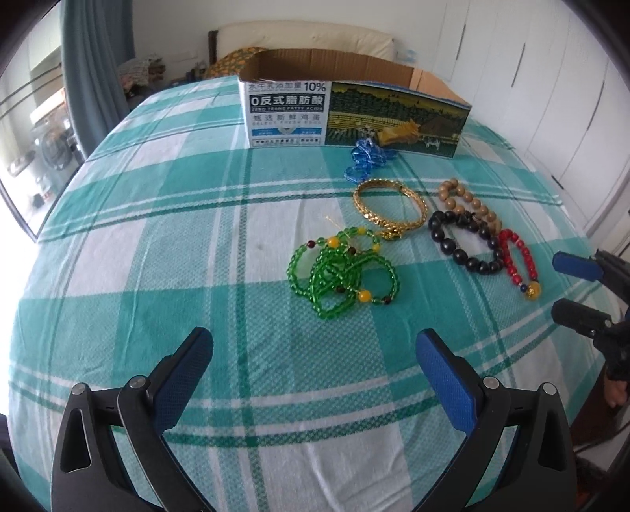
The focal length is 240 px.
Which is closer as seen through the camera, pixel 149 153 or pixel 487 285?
pixel 487 285

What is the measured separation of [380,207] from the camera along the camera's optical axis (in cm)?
20.0

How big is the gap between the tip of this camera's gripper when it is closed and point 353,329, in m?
0.026

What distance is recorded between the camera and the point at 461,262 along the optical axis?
166 mm

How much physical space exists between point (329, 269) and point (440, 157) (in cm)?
25.1

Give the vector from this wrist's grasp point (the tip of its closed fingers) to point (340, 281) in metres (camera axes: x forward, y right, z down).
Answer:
(0.015, 0.017, -0.022)

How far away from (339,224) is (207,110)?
33.3 cm

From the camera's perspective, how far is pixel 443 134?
245 millimetres

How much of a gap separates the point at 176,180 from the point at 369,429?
262 mm

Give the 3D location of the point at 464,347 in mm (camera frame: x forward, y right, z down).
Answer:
(131, 100, 58)

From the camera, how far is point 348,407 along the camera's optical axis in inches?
4.34

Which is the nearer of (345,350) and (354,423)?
(354,423)

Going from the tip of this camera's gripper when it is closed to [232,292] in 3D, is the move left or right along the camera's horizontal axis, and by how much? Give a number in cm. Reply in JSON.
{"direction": "left", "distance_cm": 5.0}

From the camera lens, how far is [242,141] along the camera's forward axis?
0.255 meters

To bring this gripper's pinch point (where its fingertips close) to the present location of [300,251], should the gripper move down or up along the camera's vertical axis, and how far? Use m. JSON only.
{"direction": "up", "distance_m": 0.041}

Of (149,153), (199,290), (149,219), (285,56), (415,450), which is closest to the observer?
(415,450)

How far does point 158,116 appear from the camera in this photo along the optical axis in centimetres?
32.8

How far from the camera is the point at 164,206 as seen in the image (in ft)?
0.612

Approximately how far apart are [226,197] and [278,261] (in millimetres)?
83

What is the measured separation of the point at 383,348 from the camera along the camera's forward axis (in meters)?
0.131

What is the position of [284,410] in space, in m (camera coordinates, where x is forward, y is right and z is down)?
(0.107, -0.014, 0.077)

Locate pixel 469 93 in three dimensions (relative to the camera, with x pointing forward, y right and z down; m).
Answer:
(1.592, 1.542, -1.649)

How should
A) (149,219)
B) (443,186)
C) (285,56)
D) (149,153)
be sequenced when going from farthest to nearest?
1. (285,56)
2. (149,153)
3. (443,186)
4. (149,219)

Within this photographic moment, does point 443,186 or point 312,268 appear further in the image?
point 443,186

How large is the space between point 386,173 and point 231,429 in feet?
0.826

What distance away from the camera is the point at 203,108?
1.093ft

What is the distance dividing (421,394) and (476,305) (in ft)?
0.267
